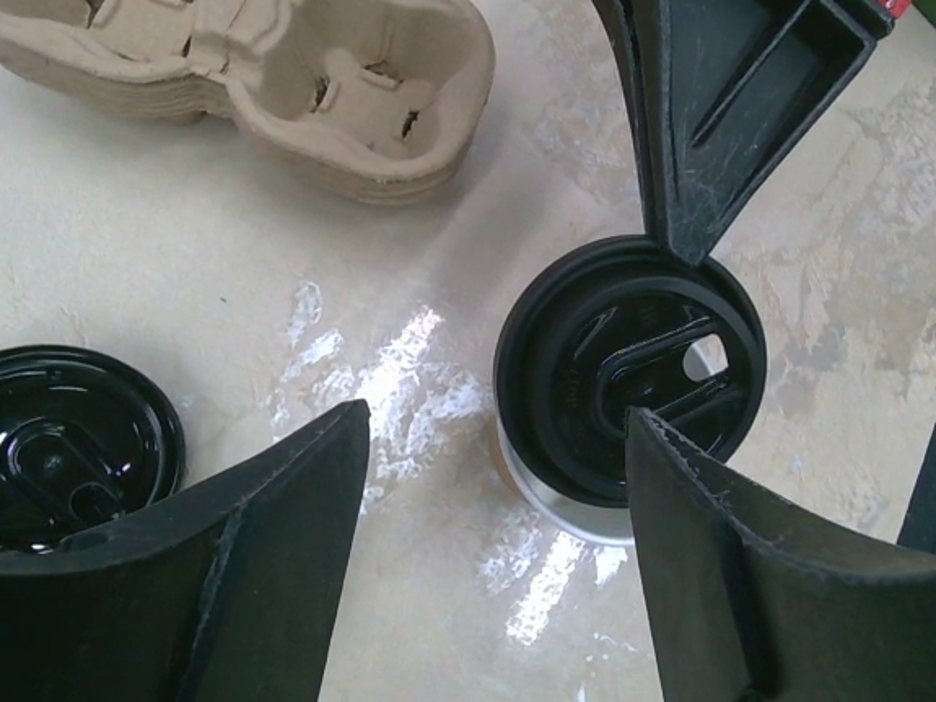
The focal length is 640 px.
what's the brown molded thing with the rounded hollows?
It's a pulp drink carrier.
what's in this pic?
A lidded cup sits on a shiny off-white surface near a separate black lid and a brown pulp drink carrier, with dark gripper fingers reaching into view.
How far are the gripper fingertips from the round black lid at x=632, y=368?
Distance from the claw tips to the round black lid at x=632, y=368 is estimated at 5.5 cm.
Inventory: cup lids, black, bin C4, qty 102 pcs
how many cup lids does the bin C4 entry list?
It lists 102 pcs.
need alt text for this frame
Wrist-camera view of black gripper fingers over a pale, glossy surface with a lidded cup, a loose lid and a molded pulp carrier.
